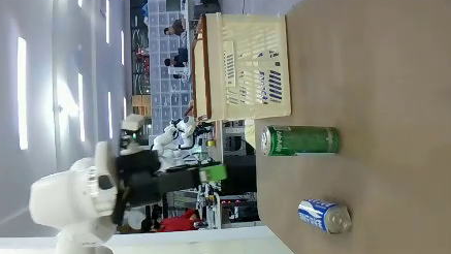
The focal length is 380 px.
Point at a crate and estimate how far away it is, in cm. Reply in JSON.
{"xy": [240, 50], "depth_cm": 79.7}
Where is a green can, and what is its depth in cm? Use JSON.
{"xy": [279, 140], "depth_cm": 61.5}
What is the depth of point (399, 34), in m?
0.42
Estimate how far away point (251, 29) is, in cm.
79.0
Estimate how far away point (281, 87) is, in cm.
81.0
